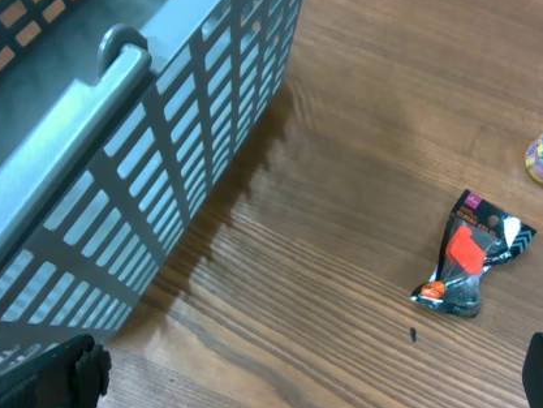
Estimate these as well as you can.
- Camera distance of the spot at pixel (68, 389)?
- 8.7cm from the camera.
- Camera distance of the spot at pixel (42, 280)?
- 18.4cm from the camera.
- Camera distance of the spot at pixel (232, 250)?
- 40.8cm from the camera.
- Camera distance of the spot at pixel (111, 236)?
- 22.5cm from the camera.
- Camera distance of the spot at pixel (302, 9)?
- 53.0cm from the camera.
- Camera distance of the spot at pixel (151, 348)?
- 37.4cm from the camera.
